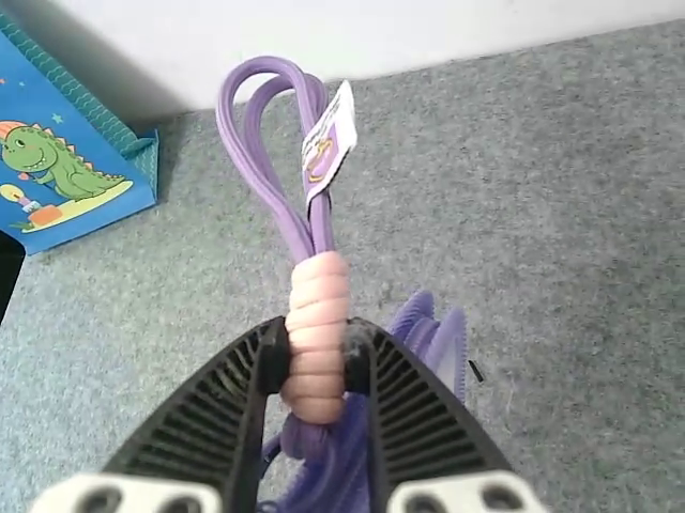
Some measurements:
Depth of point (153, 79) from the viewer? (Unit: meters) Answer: 0.448 m.
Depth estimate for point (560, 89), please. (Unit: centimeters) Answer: 30.3 cm, roughly.
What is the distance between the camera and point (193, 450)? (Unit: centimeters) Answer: About 8.6 cm from the camera.
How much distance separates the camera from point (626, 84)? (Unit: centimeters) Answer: It's about 28.4 cm away.
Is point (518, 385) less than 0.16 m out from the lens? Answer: No
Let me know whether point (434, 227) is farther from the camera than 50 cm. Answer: No
